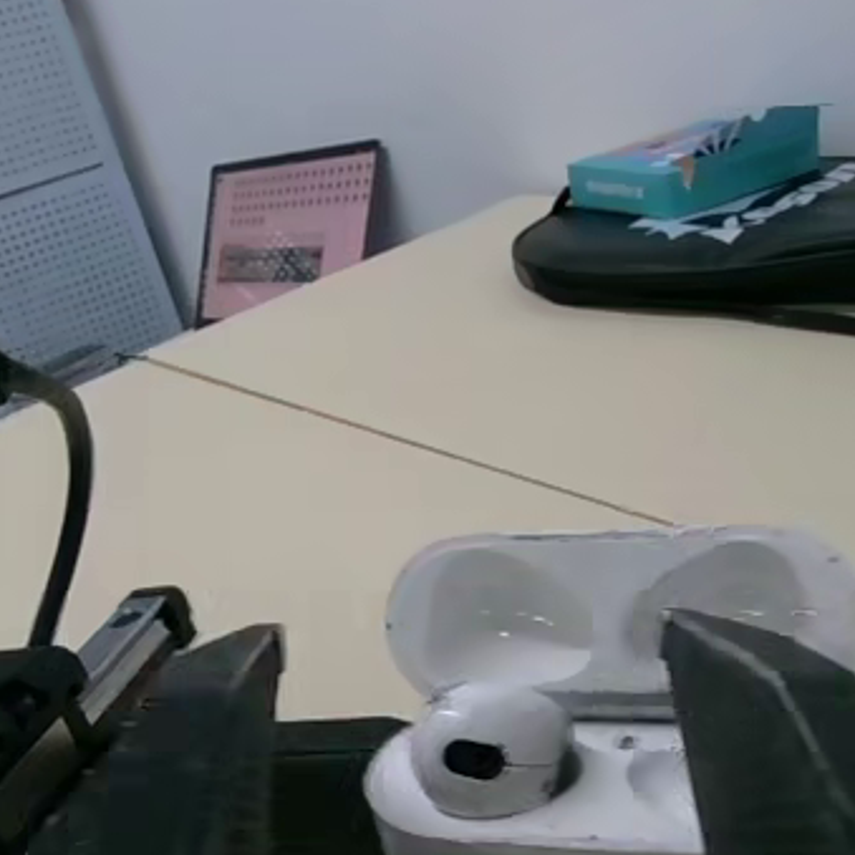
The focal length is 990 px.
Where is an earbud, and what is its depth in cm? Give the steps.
Pixel: (488, 740)
Edges: (412, 751), (563, 751)
Apparent size = 563 − 412 = 151 px
True size ≈ 1.7 cm
Distance from the camera = focal length × true size / apparent size = 990 × 1.7 / 151 = 11.1 cm
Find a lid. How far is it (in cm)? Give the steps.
Pixel: (556, 614)
Edges: (625, 533), (631, 712)
Apparent size = √((631 − 625)² + (712 − 533)²) = 179 px
True size ≈ 2.1 cm
Distance from the camera = focal length × true size / apparent size = 990 × 2.1 / 179 = 11.6 cm
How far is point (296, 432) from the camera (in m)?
0.527
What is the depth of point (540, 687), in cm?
11.6
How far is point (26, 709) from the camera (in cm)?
14.5
